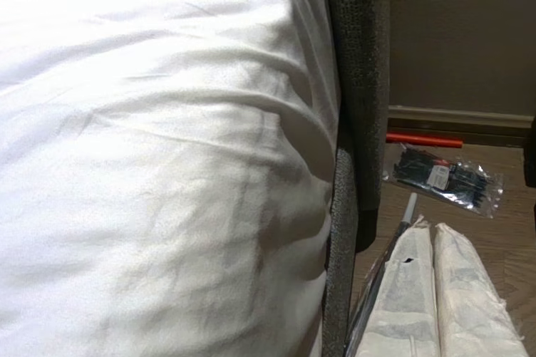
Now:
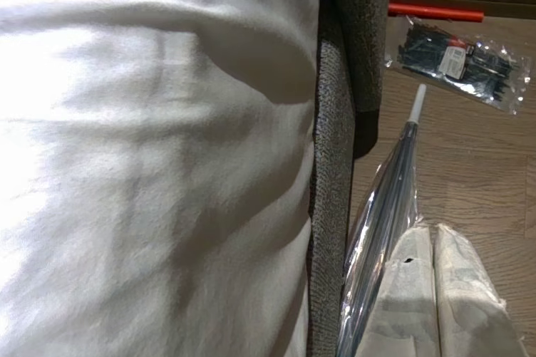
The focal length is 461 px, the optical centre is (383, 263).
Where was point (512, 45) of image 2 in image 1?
[486, 165]
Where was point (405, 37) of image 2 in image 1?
[399, 158]
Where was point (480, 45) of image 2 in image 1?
[461, 165]
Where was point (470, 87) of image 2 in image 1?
[453, 196]
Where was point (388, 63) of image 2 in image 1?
[385, 177]
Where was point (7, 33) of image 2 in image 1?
[194, 101]
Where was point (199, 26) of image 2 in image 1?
[281, 111]
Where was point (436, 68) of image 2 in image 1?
[425, 181]
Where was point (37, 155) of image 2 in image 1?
[204, 159]
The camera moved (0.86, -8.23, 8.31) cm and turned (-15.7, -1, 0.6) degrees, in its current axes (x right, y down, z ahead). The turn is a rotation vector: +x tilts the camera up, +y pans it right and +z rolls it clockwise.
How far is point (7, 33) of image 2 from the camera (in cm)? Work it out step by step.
In image 1: (194, 101)
Lens distortion: small
With the camera's turn undone = (194, 101) rotated by (15.7, 1, -0.6) degrees = (173, -56)
Disparity in x = 173 - 7 = 166 px
Pixels from centre = 173 - 383 = -210 px
Depth = (focal length × move right - pixels from centre × move ahead) / disparity = (461 × 0.86 - (-210) × 8.31) / 166 = (396.46 - (-1745.1)) / 166 = 2141.56 / 166 = 12.9 cm
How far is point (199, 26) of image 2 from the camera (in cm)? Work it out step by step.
In image 1: (281, 111)
Lens distortion: small
With the camera's turn undone = (281, 111) rotated by (15.7, 1, -0.6) degrees = (273, -45)
Disparity in x = 273 - 199 = 74 px
Pixels from centre = 273 - 383 = -110 px
Depth = (focal length × move right - pixels from centre × move ahead) / disparity = (461 × 0.86 - (-110) × 8.31) / 74 = (396.46 - (-914.1)) / 74 = 1310.56 / 74 = 17.7 cm
